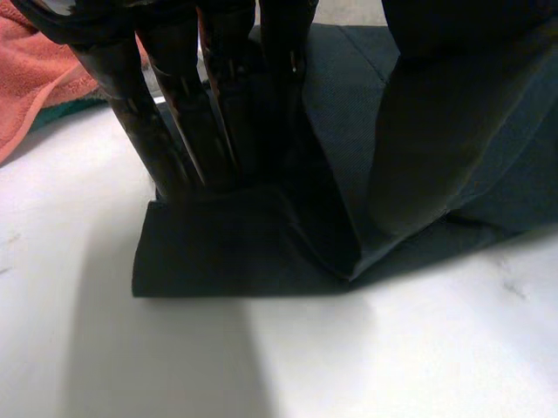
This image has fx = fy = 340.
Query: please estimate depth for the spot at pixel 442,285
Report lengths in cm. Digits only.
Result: 14.6
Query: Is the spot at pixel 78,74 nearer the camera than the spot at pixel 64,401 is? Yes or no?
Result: no
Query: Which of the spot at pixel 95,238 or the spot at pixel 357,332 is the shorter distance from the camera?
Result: spot at pixel 357,332
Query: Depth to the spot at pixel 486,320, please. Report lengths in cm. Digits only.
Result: 13.6
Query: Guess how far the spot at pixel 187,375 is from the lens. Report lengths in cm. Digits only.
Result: 11.5
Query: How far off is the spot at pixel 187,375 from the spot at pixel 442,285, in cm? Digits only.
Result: 10.9
